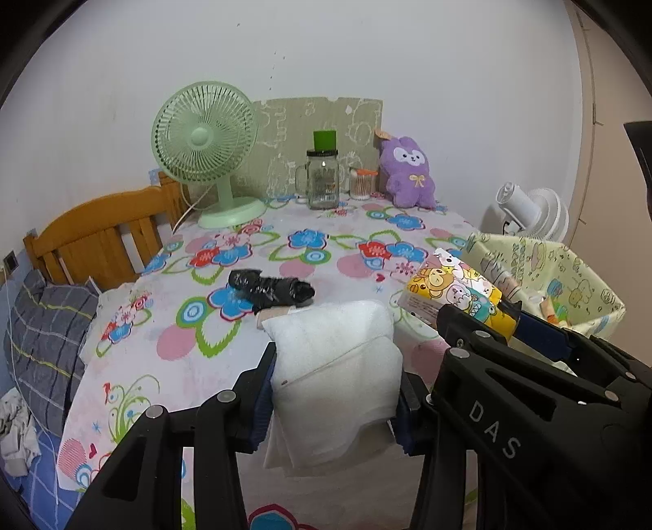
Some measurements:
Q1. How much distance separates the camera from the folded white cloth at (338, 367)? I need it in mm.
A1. It's roughly 94 millimetres from the lens.

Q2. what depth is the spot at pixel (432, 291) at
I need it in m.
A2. About 0.137 metres.

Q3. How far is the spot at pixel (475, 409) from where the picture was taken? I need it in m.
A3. Somewhere near 0.055 metres.

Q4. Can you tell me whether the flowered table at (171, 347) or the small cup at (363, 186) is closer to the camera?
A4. The flowered table.

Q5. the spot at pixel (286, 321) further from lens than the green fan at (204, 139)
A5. no

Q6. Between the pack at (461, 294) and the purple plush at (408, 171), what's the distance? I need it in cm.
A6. The distance is about 54.3 centimetres.

